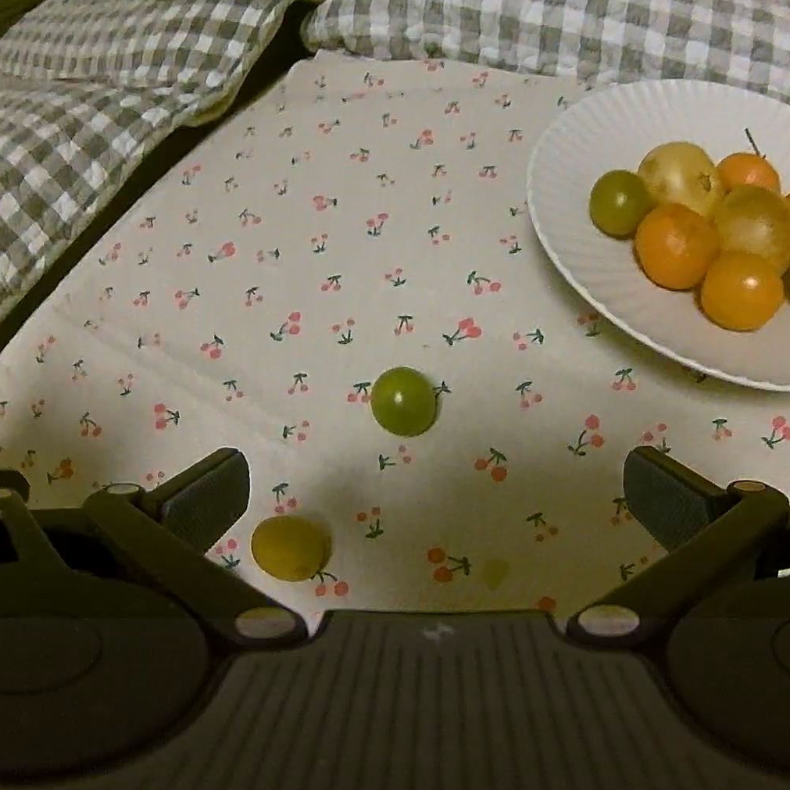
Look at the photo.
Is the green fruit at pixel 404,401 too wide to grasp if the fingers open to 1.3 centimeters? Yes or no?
yes

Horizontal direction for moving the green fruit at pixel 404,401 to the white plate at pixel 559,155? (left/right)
right

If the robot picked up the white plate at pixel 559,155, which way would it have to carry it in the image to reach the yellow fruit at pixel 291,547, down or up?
down

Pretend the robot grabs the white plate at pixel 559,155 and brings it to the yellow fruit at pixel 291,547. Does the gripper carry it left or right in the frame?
left

